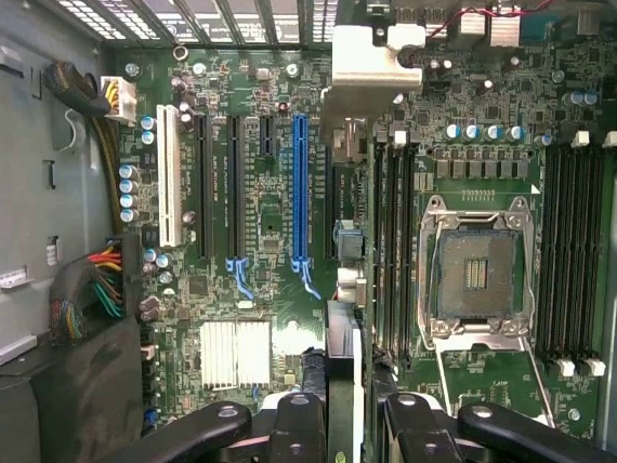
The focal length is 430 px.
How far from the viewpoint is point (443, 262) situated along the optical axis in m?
0.276

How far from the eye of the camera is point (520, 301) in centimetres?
27.8

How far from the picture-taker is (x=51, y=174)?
0.716 feet

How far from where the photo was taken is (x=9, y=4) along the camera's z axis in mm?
187

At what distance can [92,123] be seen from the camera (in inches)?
9.91

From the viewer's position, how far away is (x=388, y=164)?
0.271m

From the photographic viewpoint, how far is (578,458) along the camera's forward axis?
7.9cm

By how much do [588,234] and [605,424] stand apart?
131 mm

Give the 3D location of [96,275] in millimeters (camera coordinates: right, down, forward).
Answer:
(-114, 24, 232)

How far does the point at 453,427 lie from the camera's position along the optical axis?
0.098 meters

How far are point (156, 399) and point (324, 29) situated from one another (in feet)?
0.836

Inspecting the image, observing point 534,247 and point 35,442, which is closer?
point 35,442

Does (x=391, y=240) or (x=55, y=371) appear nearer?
(x=55, y=371)

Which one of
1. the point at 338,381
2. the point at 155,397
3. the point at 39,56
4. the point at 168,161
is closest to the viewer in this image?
the point at 338,381

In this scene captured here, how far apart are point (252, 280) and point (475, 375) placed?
164 mm

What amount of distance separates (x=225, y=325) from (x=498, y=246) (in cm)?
18.6

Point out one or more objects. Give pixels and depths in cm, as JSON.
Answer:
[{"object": "motherboard", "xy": [268, 219], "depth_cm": 27.6}, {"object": "black cooler", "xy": [312, 376], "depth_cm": 13.2}, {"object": "gpu", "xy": [343, 343], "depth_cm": 13.7}]

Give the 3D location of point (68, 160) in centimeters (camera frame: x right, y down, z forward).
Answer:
(-12.9, -3.8, 23.2)
